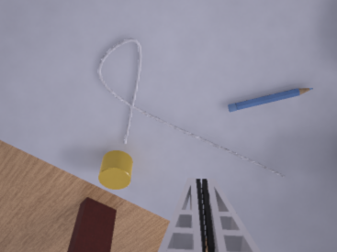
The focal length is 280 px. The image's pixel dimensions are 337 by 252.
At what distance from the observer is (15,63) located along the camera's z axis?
32.5 cm

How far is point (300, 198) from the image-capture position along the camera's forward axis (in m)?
0.481

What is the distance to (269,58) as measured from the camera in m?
0.325

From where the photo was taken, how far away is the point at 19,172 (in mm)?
1782

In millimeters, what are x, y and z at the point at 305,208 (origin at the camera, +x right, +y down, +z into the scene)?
(244, 148, 499)

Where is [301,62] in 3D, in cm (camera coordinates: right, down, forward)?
(15.4, -7.3, 32.9)

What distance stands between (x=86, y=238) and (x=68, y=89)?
5.276 feet

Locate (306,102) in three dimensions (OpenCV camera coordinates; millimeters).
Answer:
(176, -29, 362)

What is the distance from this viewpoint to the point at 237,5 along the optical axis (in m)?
0.290

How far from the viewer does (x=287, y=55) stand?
1.059 ft

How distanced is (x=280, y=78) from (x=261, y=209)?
0.261 meters

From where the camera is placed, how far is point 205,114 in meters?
0.372

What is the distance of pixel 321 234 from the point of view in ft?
1.809

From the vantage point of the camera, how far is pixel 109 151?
0.409 meters

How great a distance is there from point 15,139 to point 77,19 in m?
0.198
